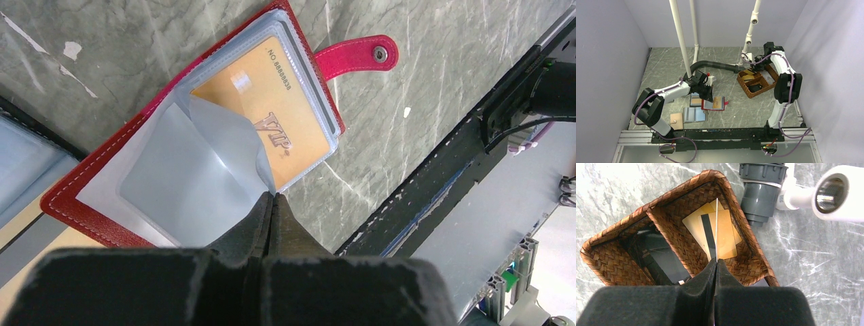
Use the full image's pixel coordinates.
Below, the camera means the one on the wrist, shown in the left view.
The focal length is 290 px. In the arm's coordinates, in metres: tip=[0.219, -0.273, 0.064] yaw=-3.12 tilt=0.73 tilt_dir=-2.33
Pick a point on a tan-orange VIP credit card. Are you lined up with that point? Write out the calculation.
Tan-orange VIP credit card: at (285, 101)
Where the gripper would land if lowered straight down: (251, 178)
Offset right in the image ~ 0.026 m
Offset up in the image ~ 0.040 m
Image right, in the arm's axes = (cos(yaw), sin(yaw)) = (cos(-3.12), sin(-3.12)) = (-1.000, -0.022)
Image up, in the arm's axes = (-sin(yaw), cos(yaw)) = (0.022, -1.000)
Move = offset right * image right + offset up * image up = 0.026 * (-1.000, -0.022) + 0.040 * (0.022, -1.000) = (-0.025, -0.041) m
Target = tip + move = (0.219, -0.273) + (-0.025, -0.041) = (0.194, -0.314) m
Distance to move = sqrt((-0.025)**2 + (-0.041)**2) = 0.048 m
Lined up (within 0.02 m)? 0.048 >= 0.02, so no
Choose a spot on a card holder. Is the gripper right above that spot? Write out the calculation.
Card holder: at (88, 216)
Where the gripper would land if lowered straight down: (251, 178)
Offset right in the image ~ -0.082 m
Offset up in the image ~ -0.004 m
Image right, in the arm's axes = (cos(yaw), sin(yaw)) = (cos(-3.12), sin(-3.12)) = (-1.000, -0.022)
Image up, in the arm's axes = (-sin(yaw), cos(yaw)) = (0.022, -1.000)
Move = offset right * image right + offset up * image up = -0.082 * (-1.000, -0.022) + (-0.004) * (0.022, -1.000) = (0.082, 0.006) m
Target = tip + move = (0.219, -0.273) + (0.082, 0.006) = (0.301, -0.267) m
Distance to move = sqrt(0.082**2 + 0.006**2) = 0.082 m
Lined up (within 0.02 m)? 0.082 >= 0.02, so no
